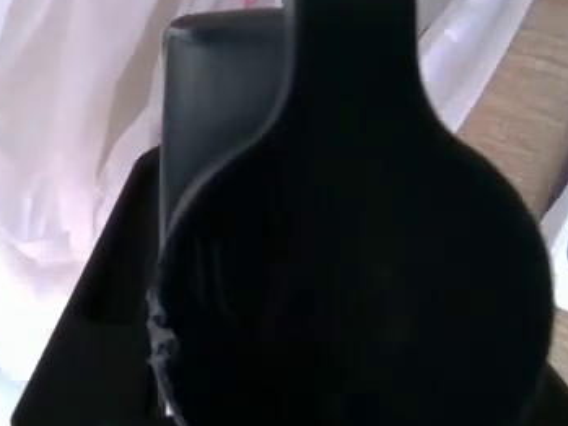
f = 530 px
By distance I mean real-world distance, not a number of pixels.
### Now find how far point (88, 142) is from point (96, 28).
~0.062 m

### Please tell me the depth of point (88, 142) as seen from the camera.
~0.284 m

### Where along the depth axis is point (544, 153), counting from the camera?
~0.243 m

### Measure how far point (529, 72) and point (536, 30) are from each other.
~0.018 m

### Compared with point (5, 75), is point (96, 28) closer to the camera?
No

